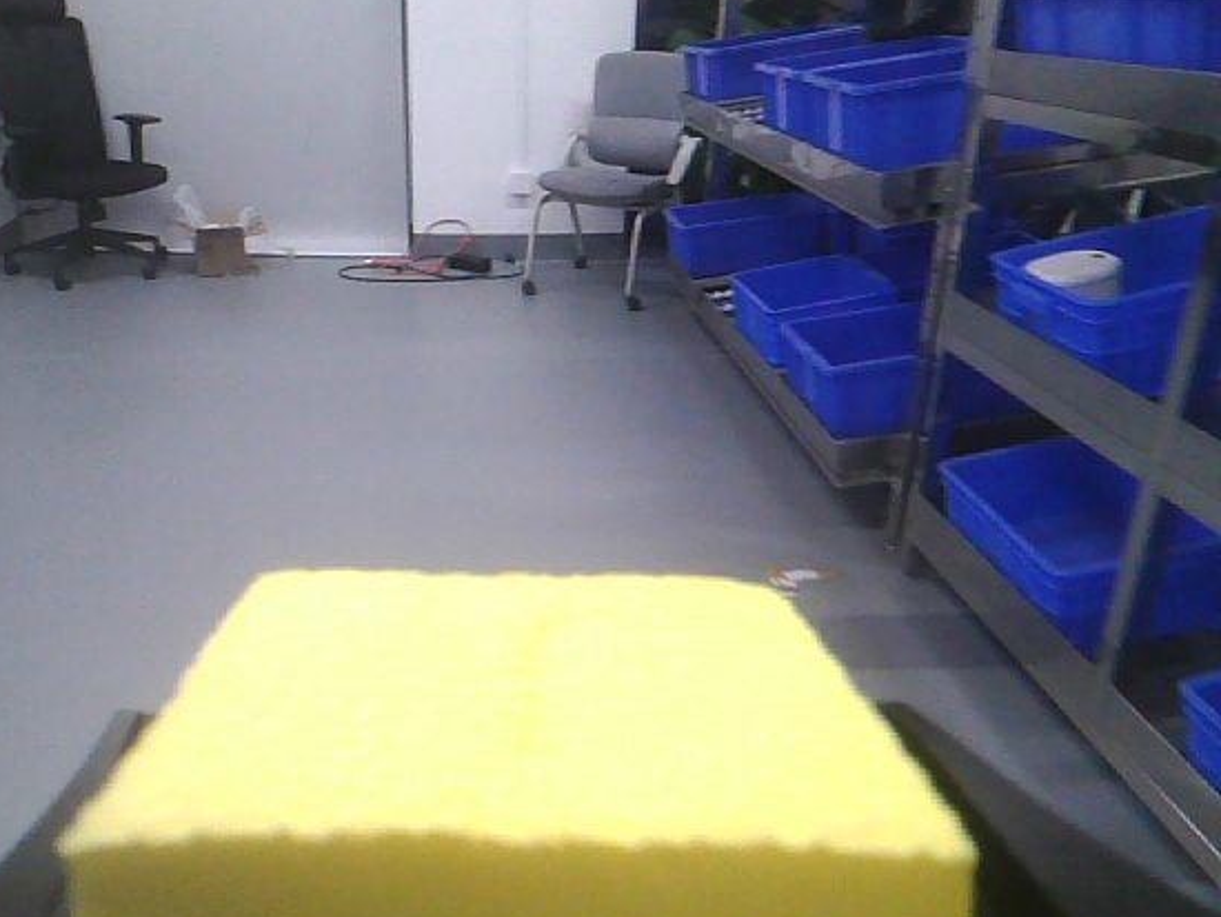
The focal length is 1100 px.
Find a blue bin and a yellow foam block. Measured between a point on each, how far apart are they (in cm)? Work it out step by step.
Blue bin: pixel (1040, 507), depth ~ 198.5 cm
Yellow foam block: pixel (429, 813), depth ~ 7.0 cm
Gap in the image plane ~ 96.6 cm
Depth gap = 198.5 - 7.0 = 191.5 cm
Distance = sqrt(gap in the image plane**2 + depth gap**2) = sqrt(96.6**2 + 191.5**2) = 214.5 cm
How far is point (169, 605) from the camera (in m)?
2.055
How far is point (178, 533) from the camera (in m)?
2.338
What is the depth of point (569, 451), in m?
2.734
